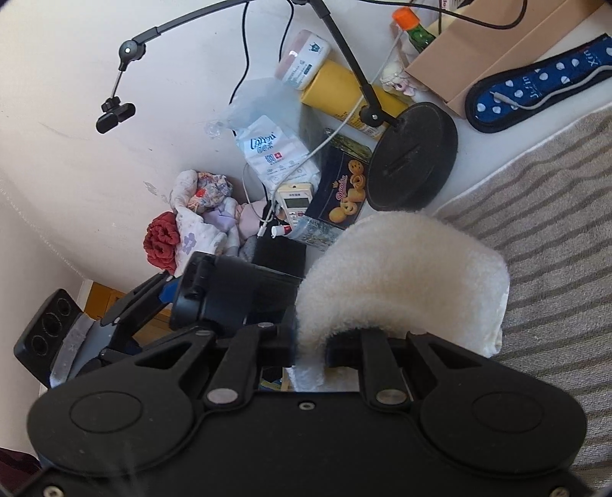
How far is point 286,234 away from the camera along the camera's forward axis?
1.606 ft

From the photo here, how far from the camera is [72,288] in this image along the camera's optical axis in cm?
243.1

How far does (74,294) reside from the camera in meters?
2.53

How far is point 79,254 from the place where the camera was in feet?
5.95

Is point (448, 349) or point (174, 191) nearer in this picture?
point (448, 349)

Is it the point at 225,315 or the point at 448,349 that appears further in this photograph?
the point at 225,315

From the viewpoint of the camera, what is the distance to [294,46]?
318 mm

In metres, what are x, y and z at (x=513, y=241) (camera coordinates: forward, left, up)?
(0.178, -0.158, 0.005)

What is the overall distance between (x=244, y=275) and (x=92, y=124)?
78.5 cm

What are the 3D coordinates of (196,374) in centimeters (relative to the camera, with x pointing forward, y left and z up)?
(6.8, 3.1, -3.5)

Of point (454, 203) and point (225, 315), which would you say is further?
point (454, 203)

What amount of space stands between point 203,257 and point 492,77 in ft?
1.00

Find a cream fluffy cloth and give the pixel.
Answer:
(402,275)

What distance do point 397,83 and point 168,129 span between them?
21.19 inches

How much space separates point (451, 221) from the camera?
25.1cm

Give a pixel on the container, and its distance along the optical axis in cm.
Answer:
(229, 298), 15.2 cm

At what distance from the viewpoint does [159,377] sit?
5.8 cm

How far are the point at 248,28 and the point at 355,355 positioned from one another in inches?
19.32

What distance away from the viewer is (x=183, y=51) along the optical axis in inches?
15.63
